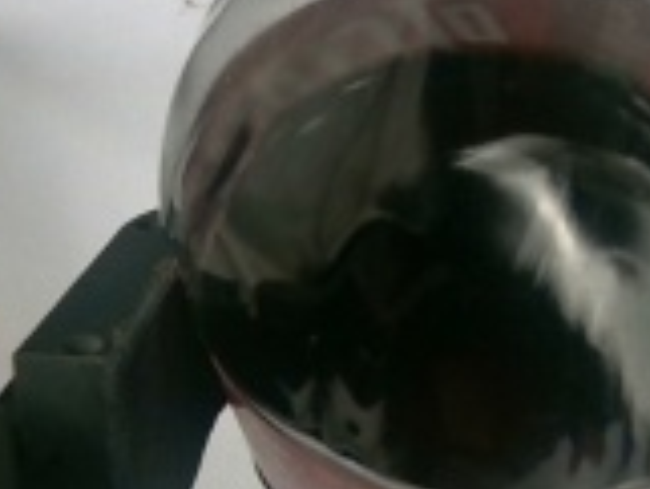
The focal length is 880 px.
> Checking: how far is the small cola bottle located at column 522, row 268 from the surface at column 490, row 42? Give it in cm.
About 1.7 centimetres apart.
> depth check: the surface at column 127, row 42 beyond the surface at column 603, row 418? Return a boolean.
True
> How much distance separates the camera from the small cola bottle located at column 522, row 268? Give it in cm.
Maybe 6.7 centimetres.
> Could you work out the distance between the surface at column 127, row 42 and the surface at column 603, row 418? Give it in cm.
roughly 24.7 centimetres
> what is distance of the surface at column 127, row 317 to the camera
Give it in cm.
Somewhere near 8.2 centimetres.
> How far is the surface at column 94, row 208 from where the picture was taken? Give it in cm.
Close to 25.3 centimetres.
